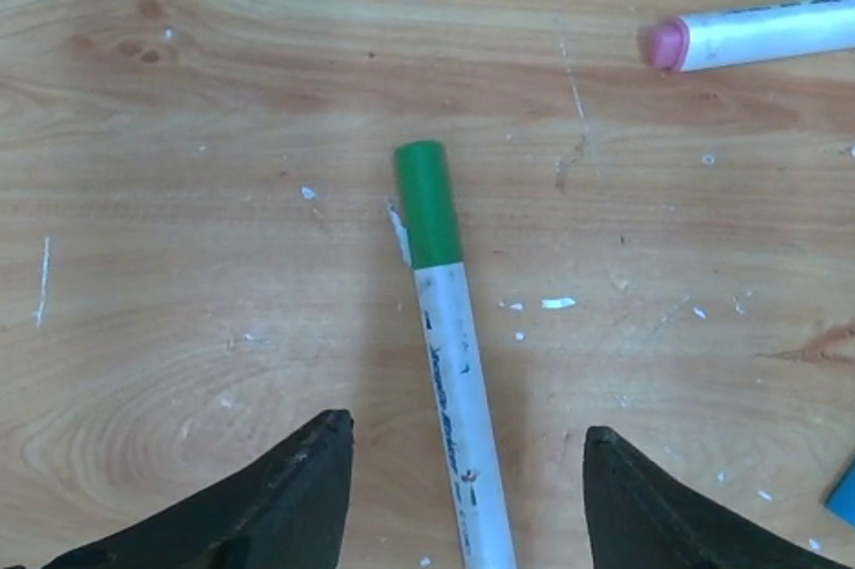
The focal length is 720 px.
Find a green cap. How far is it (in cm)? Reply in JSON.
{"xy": [423, 174], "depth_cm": 17.4}
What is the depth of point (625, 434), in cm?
19.4
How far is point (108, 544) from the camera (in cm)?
8.2
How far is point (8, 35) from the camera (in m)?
0.174
